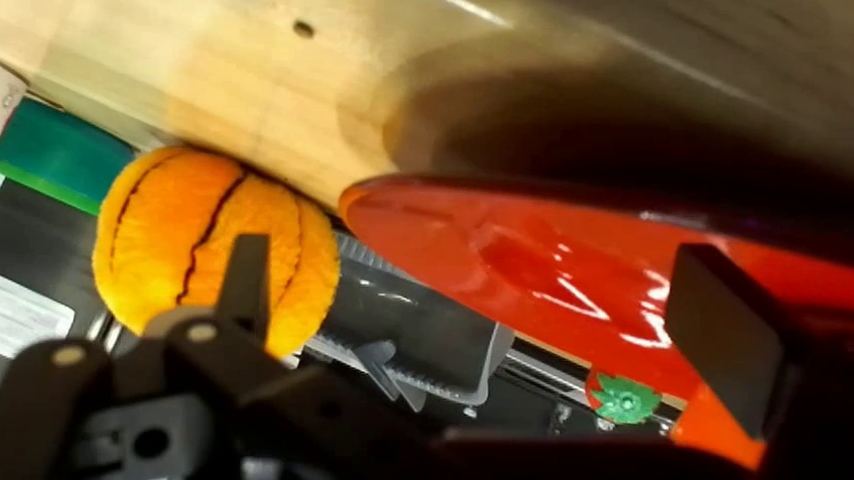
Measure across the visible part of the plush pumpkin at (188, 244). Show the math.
Actual size ~ 12.9 cm
Endpoints: (97, 229), (338, 269)
Size in the image = sqrt((338 - 97)**2 + (269 - 229)**2) = 244 px
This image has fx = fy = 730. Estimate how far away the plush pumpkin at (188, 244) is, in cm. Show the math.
Distance from the camera = focal length * actual size / size in the image = 730 * 12.9 / 244 = 38.6 cm
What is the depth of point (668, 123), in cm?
13.9
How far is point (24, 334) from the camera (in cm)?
293.6
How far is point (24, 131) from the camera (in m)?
0.50
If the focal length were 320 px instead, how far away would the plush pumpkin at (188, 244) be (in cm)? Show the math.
Distance from the camera = focal length * actual size / size in the image = 320 * 12.9 / 244 = 16.9 cm
